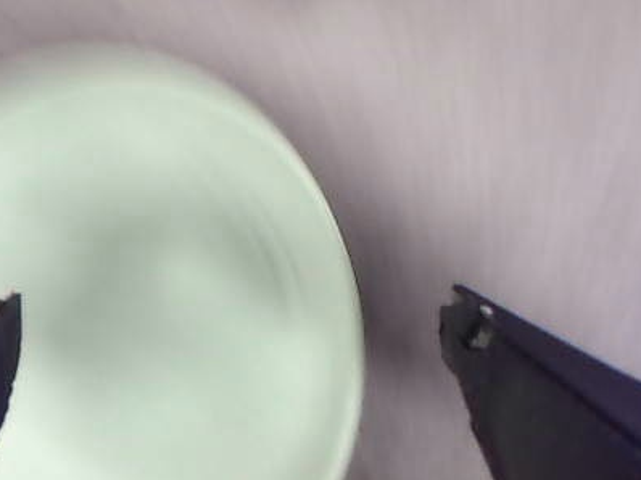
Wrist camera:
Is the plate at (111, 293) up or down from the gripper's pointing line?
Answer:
Down
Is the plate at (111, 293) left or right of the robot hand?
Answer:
Left
